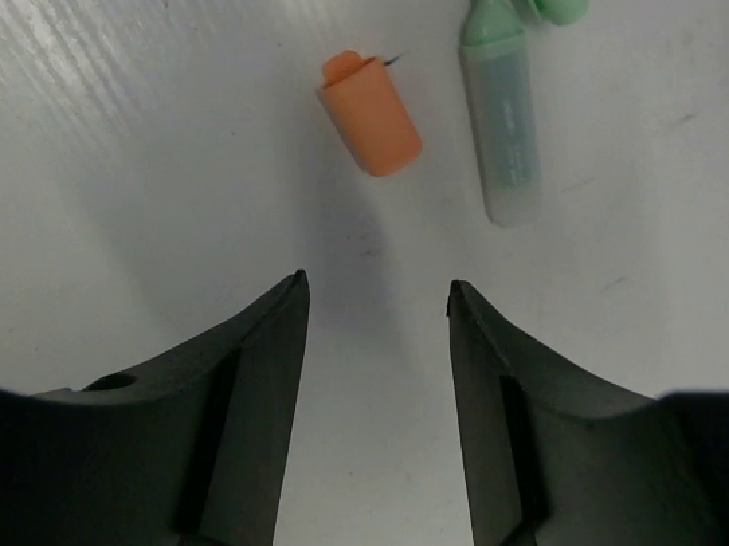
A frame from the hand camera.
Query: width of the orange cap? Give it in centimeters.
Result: 2.5
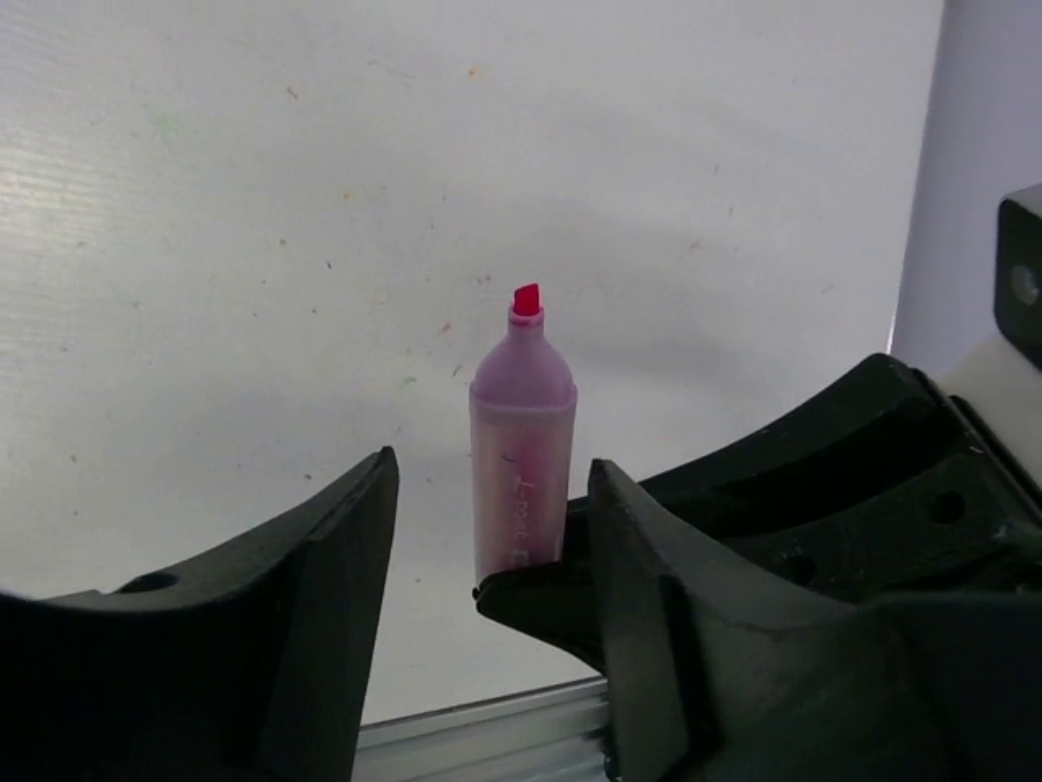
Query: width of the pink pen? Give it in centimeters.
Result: 2.3
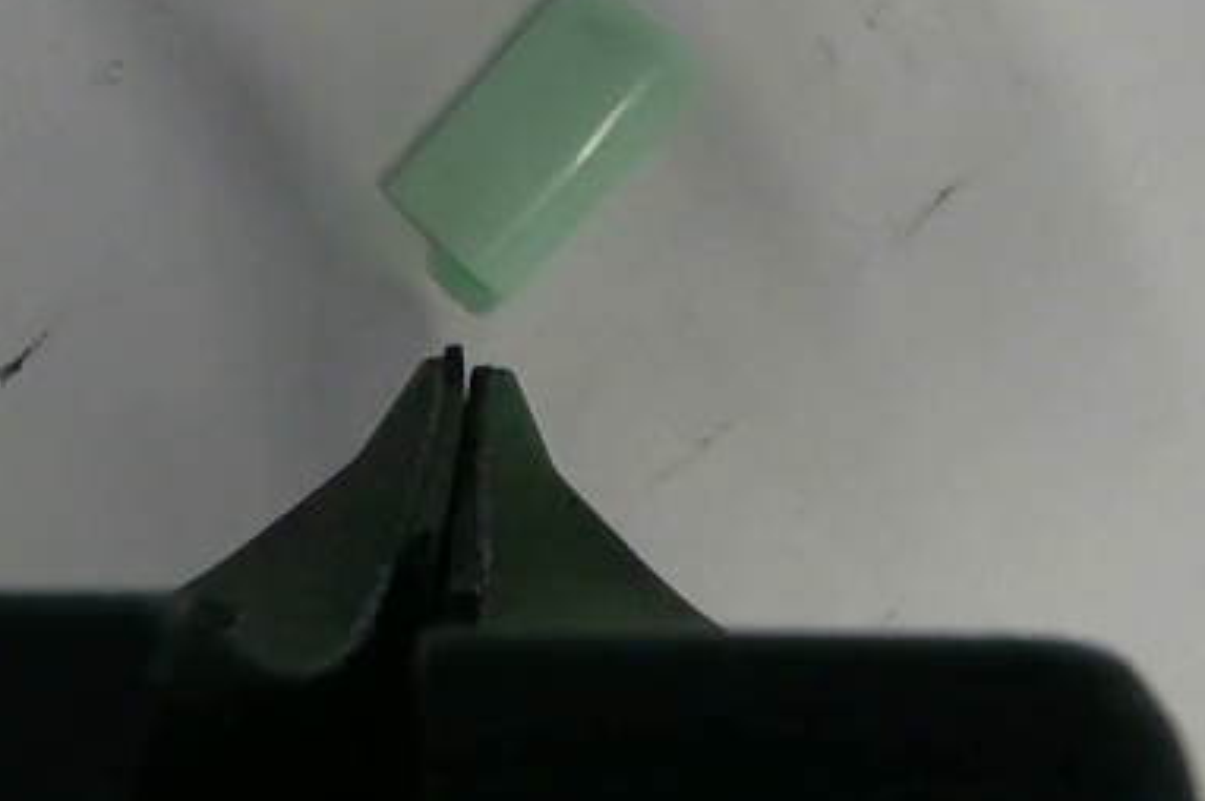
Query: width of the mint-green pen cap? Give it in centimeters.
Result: 2.4
